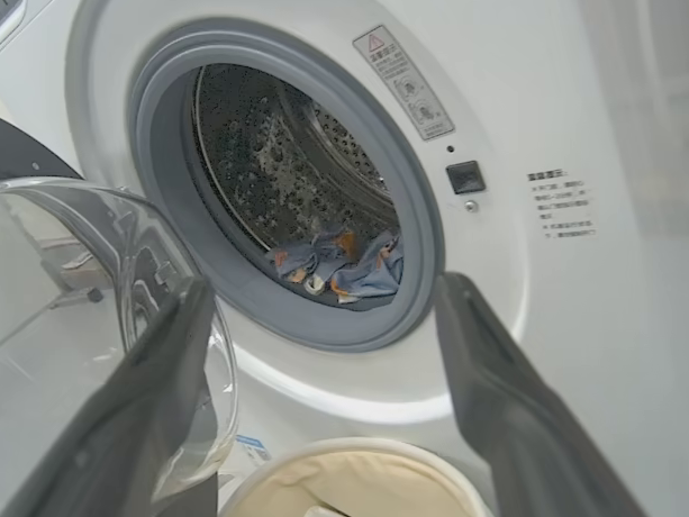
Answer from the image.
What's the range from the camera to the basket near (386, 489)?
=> 23.9 in
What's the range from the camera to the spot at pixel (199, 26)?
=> 16.3 in
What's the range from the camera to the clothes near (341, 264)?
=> 24.9 in
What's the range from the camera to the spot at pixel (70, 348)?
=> 15.3 in
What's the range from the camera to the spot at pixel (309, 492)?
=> 25.9 in
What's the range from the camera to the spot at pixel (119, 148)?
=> 22.5 in
